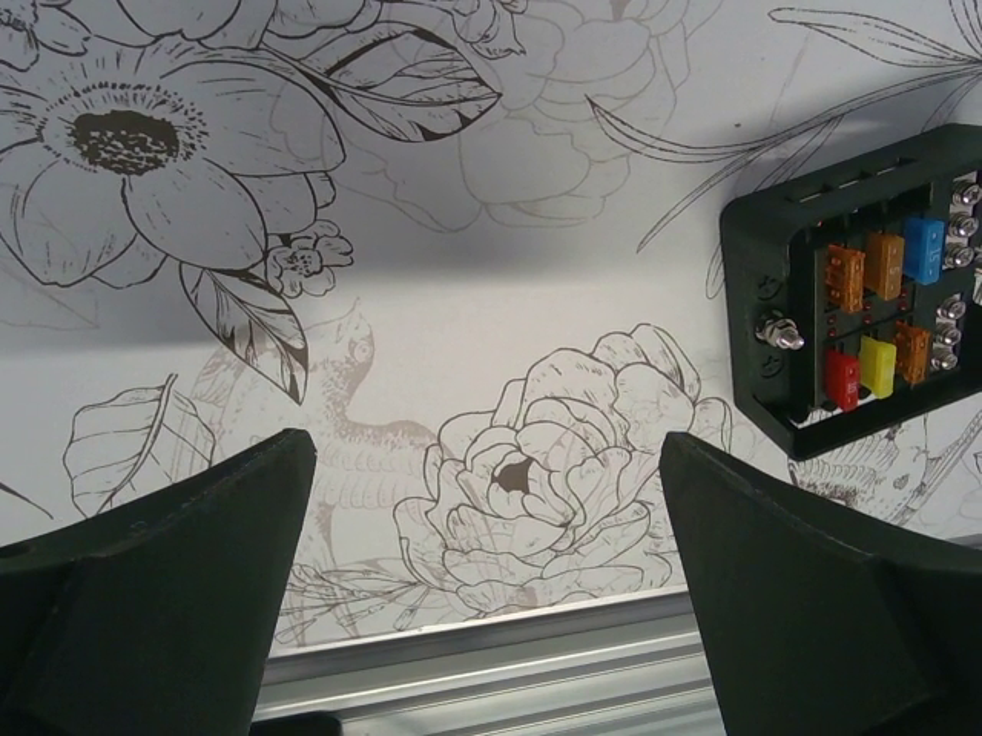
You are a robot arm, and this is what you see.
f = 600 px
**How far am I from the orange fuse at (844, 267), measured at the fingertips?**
About 11.9 centimetres straight-line.

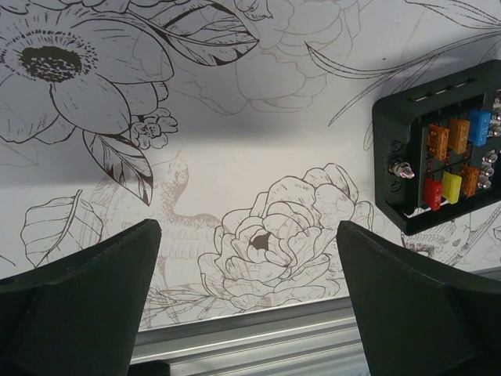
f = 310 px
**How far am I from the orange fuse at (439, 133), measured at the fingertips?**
About 11.8 centimetres straight-line.

